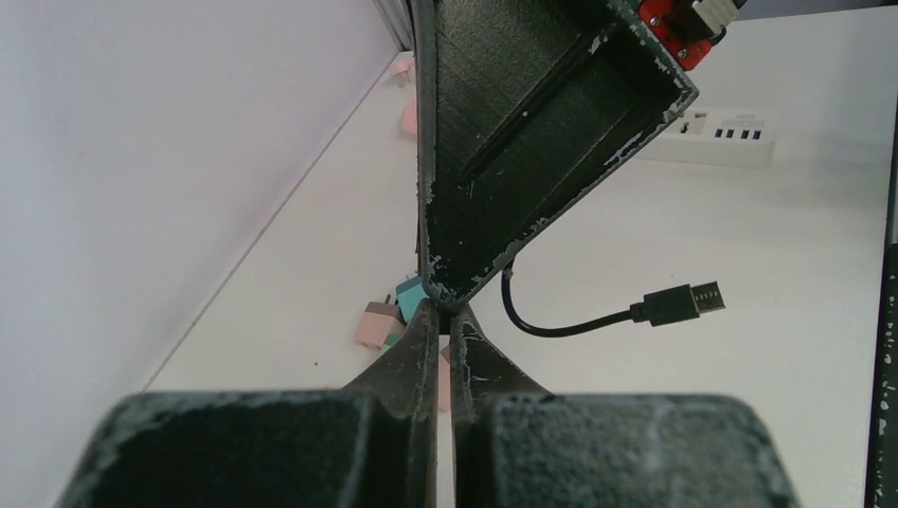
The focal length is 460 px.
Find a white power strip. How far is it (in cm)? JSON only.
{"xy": [721, 137], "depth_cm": 42.8}
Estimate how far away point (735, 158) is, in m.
0.432
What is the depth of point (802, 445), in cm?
30.1
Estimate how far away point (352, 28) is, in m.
0.788
